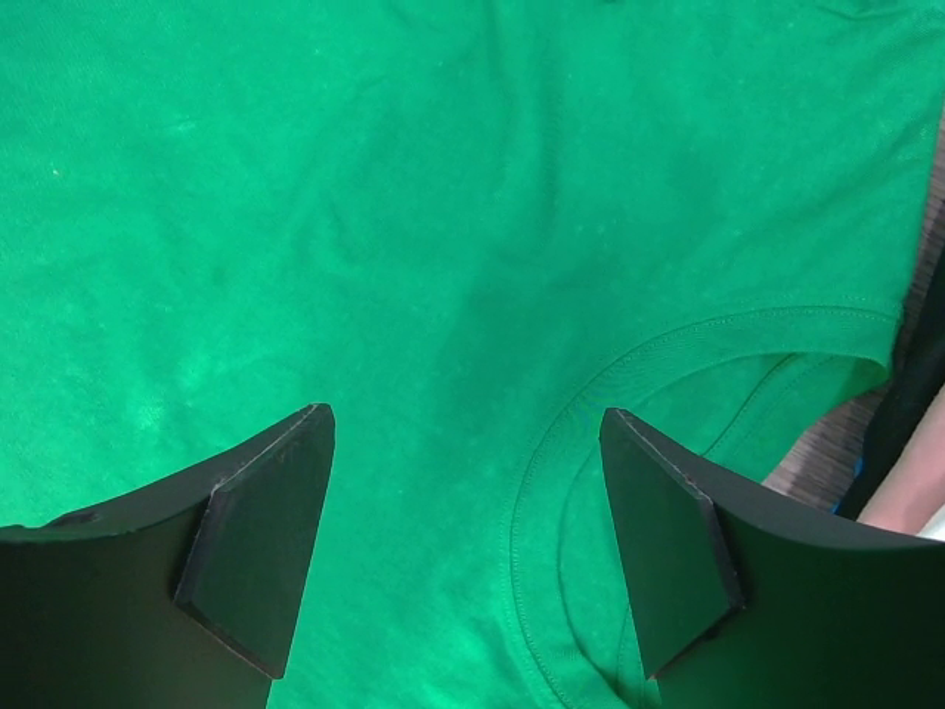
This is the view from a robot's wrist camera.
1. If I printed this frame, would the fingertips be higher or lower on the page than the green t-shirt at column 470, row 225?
lower
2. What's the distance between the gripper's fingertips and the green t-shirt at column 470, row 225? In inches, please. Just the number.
4.5
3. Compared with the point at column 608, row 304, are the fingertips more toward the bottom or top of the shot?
bottom
